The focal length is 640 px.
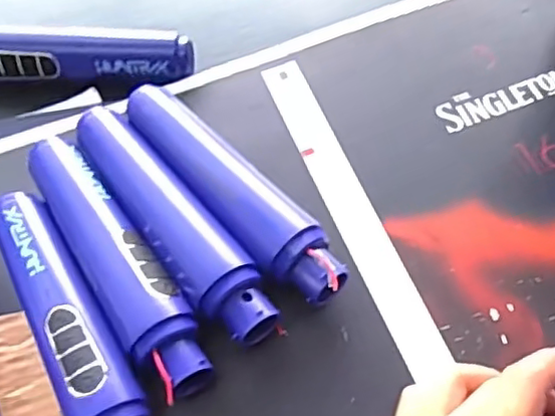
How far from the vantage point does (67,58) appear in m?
0.431

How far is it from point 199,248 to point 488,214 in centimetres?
17.1

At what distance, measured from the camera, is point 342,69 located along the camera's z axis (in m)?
0.433

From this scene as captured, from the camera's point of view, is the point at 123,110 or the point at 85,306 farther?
the point at 123,110

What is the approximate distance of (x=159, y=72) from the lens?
0.432 metres

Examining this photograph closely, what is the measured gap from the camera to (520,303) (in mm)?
346

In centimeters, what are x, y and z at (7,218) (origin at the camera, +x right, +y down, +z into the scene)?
(-14.7, 0.7, 35.6)

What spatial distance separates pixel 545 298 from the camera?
1.138ft

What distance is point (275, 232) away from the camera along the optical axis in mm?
339

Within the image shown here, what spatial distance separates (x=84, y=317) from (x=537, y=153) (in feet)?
0.928

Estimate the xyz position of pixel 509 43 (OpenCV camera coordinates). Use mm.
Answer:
(157, -110, 436)

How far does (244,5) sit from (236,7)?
1.0 cm

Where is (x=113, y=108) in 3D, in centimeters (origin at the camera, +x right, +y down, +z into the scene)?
(-10.0, -6.0, 40.2)

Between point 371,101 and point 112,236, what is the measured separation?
18.6 centimetres

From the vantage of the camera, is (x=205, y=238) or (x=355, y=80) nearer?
(x=205, y=238)

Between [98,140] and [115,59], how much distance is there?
0.233 ft

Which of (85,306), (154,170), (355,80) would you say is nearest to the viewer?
(85,306)

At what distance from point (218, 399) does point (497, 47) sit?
294 mm

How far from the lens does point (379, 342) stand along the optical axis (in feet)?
1.124

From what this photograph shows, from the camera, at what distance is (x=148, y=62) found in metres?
0.431

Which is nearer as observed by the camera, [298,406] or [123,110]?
[298,406]

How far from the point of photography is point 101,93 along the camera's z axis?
0.438 meters

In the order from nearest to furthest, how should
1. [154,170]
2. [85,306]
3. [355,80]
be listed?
[85,306]
[154,170]
[355,80]
